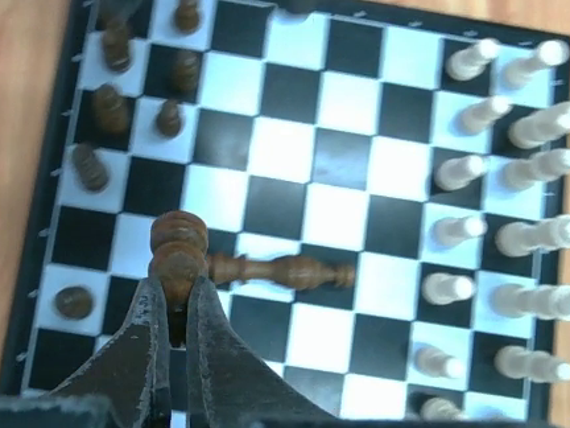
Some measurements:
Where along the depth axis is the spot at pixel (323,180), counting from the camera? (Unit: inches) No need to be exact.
Roughly 12 inches
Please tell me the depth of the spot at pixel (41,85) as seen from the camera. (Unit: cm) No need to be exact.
Roughly 30 centimetres
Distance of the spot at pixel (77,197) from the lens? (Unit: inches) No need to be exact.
Roughly 11 inches
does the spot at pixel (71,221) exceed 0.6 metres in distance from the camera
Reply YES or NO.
NO
